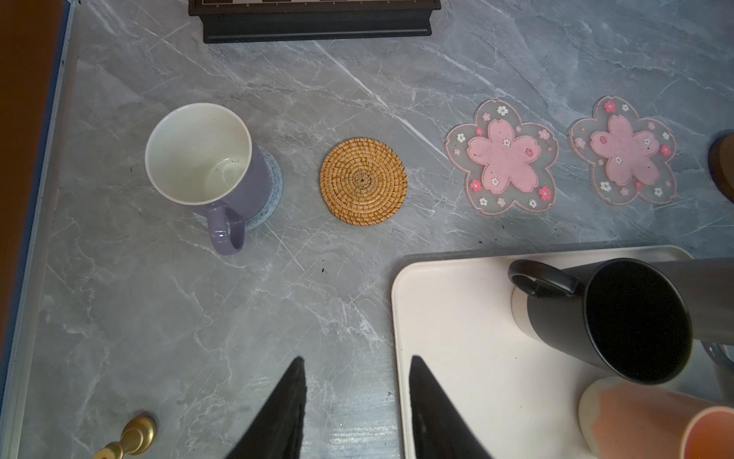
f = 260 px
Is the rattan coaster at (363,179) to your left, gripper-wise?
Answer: No.
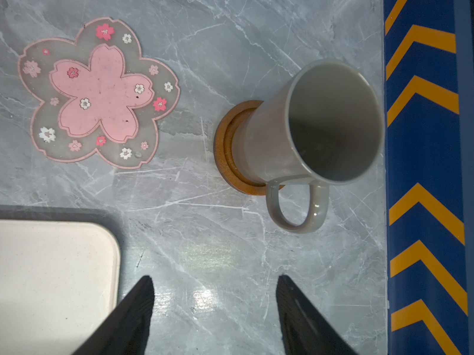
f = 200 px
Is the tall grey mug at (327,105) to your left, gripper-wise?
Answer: No.
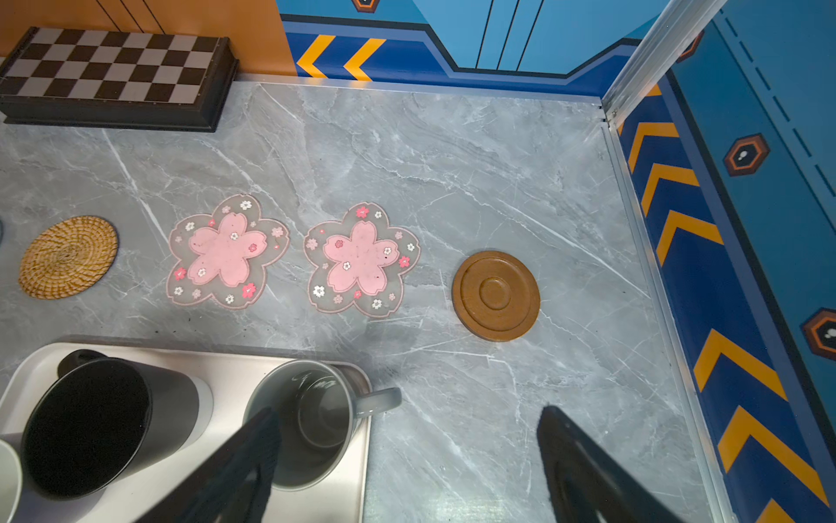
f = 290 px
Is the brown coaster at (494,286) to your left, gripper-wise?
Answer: No.
